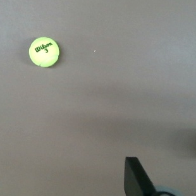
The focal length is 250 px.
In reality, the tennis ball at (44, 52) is 7 centimeters wide.
